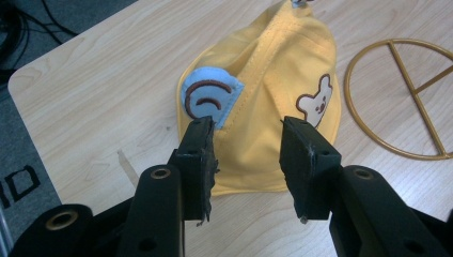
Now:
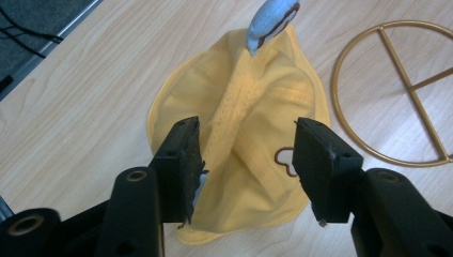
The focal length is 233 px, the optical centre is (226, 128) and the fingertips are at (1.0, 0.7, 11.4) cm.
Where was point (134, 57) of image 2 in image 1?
[176, 33]
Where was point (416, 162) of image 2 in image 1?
[417, 154]
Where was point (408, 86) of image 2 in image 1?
[412, 90]
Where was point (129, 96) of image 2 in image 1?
[165, 63]
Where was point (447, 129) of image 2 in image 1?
[445, 130]
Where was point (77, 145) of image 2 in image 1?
[109, 95]
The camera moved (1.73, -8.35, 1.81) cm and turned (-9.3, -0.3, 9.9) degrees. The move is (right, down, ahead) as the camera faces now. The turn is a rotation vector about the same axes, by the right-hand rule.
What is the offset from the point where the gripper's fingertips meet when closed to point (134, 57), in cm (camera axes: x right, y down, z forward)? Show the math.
Match in image 1: (176, 33)
Lens distortion: small
Corrected for the turn = (176, 33) rotated by (9.3, 0.3, -9.9) degrees = (153, -3)
Disparity in y = -3 - 57 = -60 px
Pixels from centre = -3 - 128 = -131 px
Depth = (focal length · move down - pixels from centre · move ahead) / disparity = (233 · (-8.35) - (-131) · 1.81) / (-60) = (-1945.55 - (-237.11)) / (-60) = -1708.44 / (-60) = 28.5 cm
Right of the camera ≈ -11.4 cm
Down from the camera ≈ -8.8 cm
Offset = (right, down, depth) - fingertips = (-11.4, -8.8, 28.5) - (1.0, 0.7, 11.4) = (-12.4, -9.5, 17.1) cm
Between the fingers? no
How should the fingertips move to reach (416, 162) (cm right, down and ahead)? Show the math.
Match in image 1: (417, 154)
Lens distortion: small
Corrected for the turn = (417, 154) rotated by (9.3, 0.3, -9.9) degrees = (419, 83)
Disparity in y = 83 - 162 = -79 px
Pixels from centre = 83 - 128 = -45 px
Depth = (focal length · move down - pixels from centre · move ahead) / disparity = (233 · (-8.35) - (-45) · 1.81) / (-79) = (-1945.55 - (-81.45)) / (-79) = -1864.1 / (-79) = 23.6 cm
Right of the camera ≈ 19.4 cm
Down from the camera ≈ 3.4 cm
Offset = (right, down, depth) - fingertips = (19.4, 3.4, 23.6) - (1.0, 0.7, 11.4) = (18.4, 2.7, 12.2) cm
Between the fingers? no
